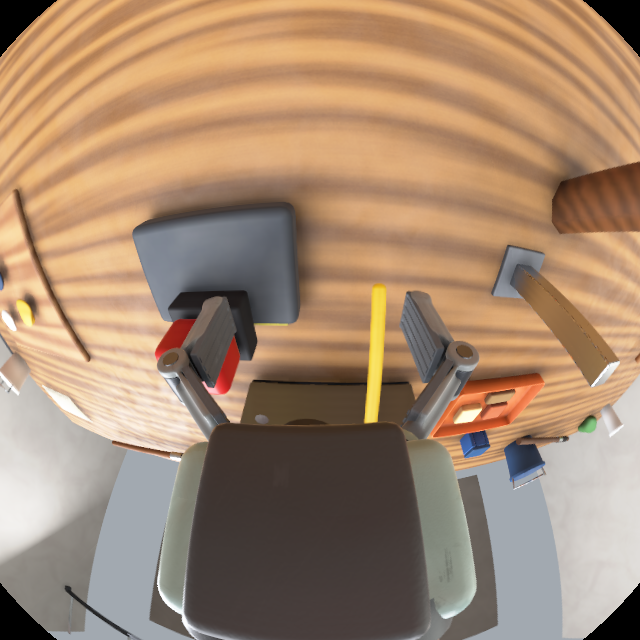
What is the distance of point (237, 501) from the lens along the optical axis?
26 mm

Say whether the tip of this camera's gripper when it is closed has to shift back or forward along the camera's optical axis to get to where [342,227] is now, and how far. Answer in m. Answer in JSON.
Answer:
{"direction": "forward", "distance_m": 0.048}

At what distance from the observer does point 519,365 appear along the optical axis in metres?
0.282

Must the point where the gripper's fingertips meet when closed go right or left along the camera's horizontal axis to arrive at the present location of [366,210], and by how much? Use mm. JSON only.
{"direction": "right", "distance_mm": 37}

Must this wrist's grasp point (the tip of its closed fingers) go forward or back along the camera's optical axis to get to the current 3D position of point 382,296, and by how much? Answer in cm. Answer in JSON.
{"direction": "forward", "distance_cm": 2.9}

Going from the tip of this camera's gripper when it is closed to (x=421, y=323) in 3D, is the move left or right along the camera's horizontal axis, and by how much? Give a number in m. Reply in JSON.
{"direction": "right", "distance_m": 0.049}

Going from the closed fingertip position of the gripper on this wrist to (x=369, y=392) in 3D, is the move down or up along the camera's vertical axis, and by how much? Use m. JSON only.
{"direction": "down", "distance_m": 0.059}

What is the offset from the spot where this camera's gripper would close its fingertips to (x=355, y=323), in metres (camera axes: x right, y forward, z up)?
(0.037, 0.107, -0.009)

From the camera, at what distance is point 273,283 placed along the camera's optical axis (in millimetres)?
183

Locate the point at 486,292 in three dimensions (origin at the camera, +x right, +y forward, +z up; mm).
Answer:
(168, 213, 28)

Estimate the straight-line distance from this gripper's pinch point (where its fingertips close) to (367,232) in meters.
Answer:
0.090

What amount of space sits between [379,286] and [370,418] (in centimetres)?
9.9

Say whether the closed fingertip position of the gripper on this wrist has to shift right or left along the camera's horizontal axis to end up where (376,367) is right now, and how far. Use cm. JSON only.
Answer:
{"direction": "right", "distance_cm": 4.2}

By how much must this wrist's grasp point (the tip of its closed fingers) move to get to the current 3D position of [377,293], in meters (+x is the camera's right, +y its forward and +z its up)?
(0.041, 0.029, 0.013)

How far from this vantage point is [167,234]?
0.516 feet

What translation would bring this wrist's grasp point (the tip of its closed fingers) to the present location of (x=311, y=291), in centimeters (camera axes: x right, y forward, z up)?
(-0.6, 8.6, 2.0)

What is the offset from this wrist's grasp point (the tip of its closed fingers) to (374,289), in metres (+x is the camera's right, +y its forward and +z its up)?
(0.039, 0.030, 0.015)

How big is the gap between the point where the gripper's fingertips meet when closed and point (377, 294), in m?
0.052
